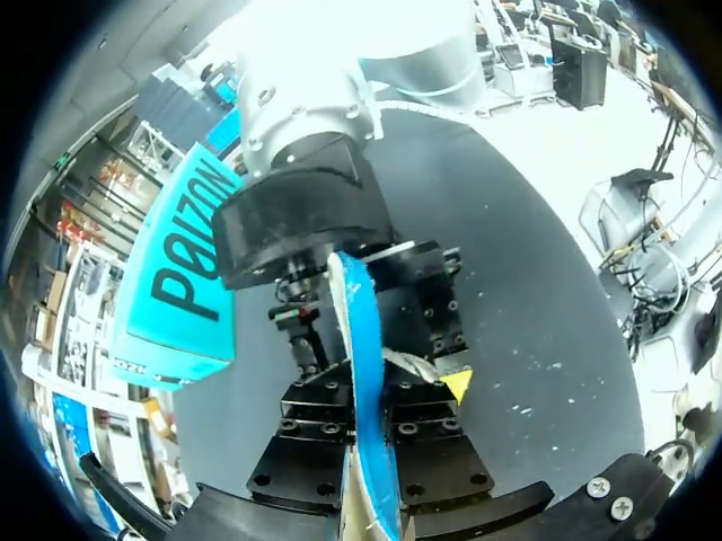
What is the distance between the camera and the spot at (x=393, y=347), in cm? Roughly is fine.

It's 18 centimetres away.

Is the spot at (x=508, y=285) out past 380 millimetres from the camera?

No

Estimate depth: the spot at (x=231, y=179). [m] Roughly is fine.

Roughly 0.40 metres.

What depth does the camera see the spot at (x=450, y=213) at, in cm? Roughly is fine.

It's roughly 20 centimetres from the lens.

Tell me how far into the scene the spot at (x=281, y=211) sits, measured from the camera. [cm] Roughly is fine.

Somewhere near 9 centimetres.

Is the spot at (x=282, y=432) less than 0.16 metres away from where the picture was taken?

Yes

